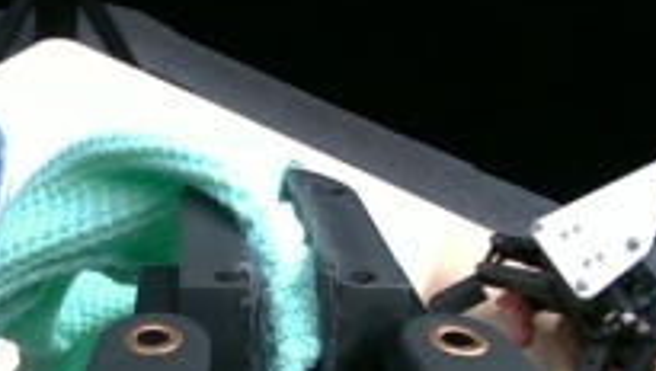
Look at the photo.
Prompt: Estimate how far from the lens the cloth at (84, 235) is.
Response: 10.5 centimeters from the camera.

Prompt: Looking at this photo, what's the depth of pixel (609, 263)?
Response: 38.7 centimeters from the camera.

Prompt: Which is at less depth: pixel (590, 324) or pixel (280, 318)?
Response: Pixel (280, 318) is in front.

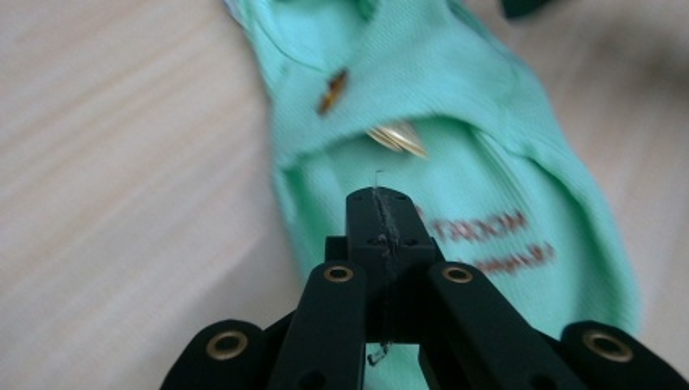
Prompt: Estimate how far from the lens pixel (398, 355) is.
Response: 12.1 centimeters from the camera.

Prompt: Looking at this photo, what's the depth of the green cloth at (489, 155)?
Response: 16.3 centimeters from the camera.

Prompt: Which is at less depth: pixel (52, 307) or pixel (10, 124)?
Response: Pixel (52, 307) is in front.

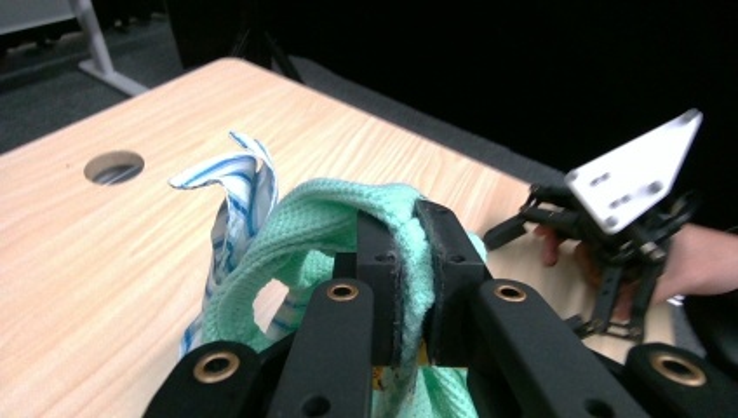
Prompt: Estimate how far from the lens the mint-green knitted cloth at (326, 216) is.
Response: 11.4 centimeters from the camera.

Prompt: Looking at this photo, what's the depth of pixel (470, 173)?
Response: 43.9 centimeters from the camera.

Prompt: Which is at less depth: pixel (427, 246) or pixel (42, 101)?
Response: Pixel (427, 246) is in front.

